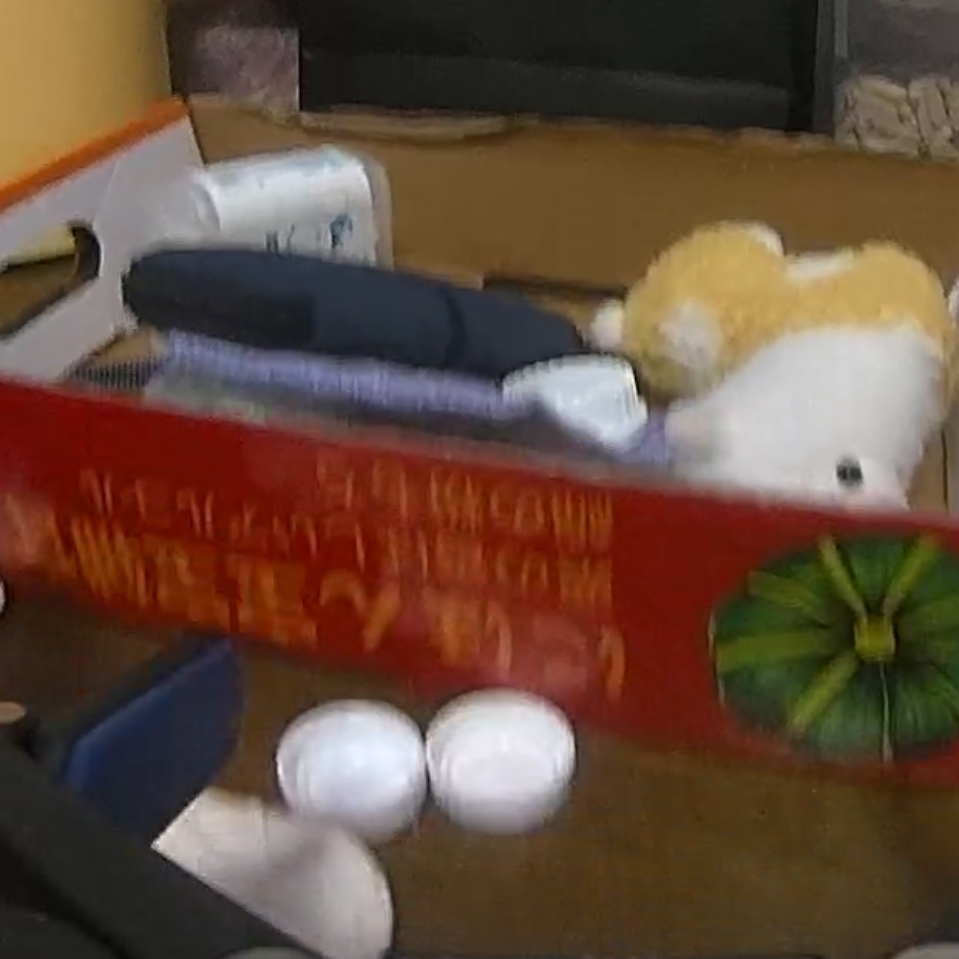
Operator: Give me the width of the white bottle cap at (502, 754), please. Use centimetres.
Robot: Looks like 3.0 cm.
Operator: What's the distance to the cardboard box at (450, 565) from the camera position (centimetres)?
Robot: Estimated at 22.2 cm.
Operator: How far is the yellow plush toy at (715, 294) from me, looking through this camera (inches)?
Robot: Around 13.3 in.
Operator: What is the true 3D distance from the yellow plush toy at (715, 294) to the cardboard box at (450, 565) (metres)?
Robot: Somewhere around 0.143 m.
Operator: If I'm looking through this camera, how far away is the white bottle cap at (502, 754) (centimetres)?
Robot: It's roughly 22.0 cm from the lens.
